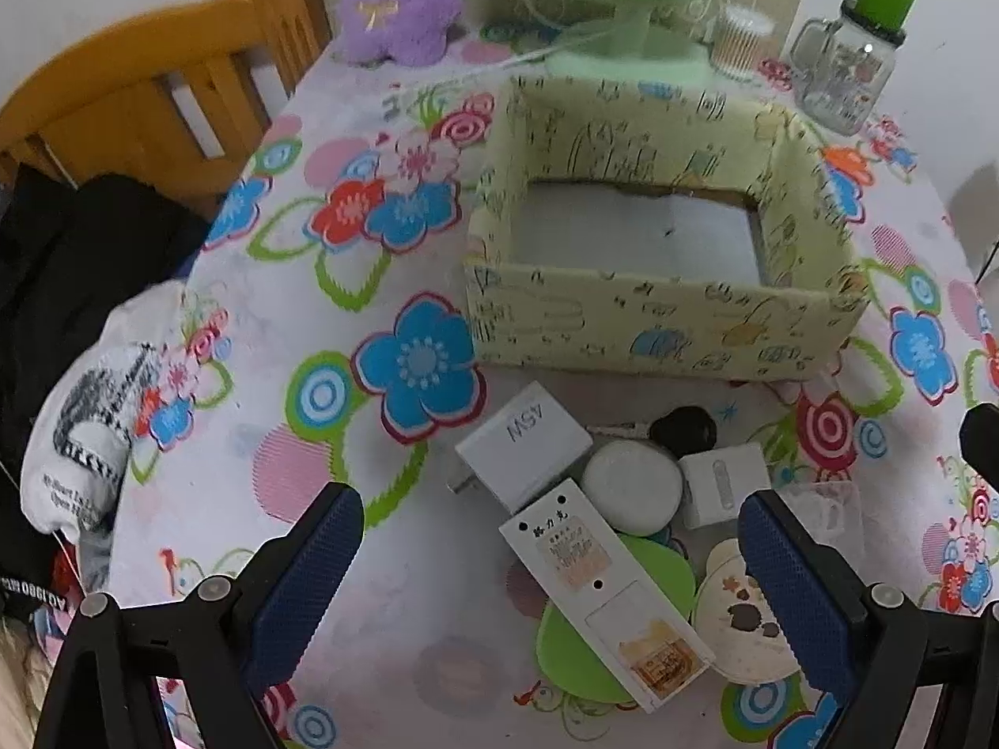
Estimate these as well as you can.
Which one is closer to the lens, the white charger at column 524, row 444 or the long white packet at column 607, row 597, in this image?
The long white packet.

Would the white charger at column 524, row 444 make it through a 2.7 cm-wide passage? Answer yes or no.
No.

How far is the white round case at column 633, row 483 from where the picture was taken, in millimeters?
Approximately 240 mm.

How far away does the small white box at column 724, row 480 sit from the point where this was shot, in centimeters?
Approximately 23.4 cm.

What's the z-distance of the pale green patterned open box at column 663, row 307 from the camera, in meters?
Approximately 0.207 m.

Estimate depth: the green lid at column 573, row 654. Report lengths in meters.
Approximately 0.210 m.

